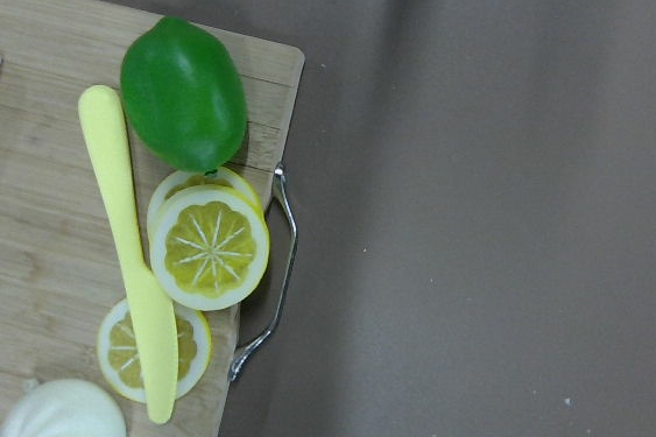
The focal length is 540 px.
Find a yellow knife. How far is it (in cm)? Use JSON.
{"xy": [99, 107], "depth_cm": 27.0}
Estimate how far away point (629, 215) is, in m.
0.288
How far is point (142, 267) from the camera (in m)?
0.270
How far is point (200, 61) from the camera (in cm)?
23.6
